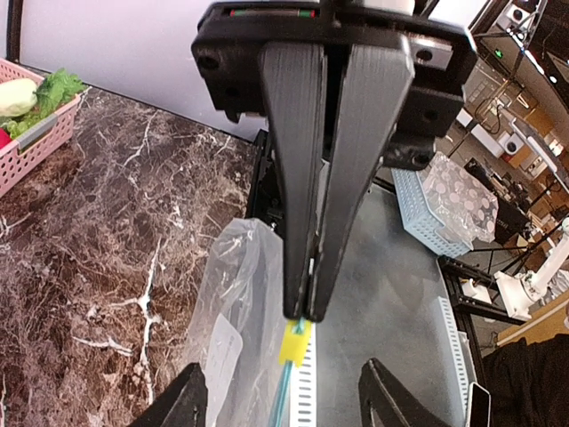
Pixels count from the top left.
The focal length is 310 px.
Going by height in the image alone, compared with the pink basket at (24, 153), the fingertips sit lower.
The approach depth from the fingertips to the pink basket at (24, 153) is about 263 mm.
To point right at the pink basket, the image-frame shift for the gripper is up.
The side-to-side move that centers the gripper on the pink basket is 359 mm to the left.
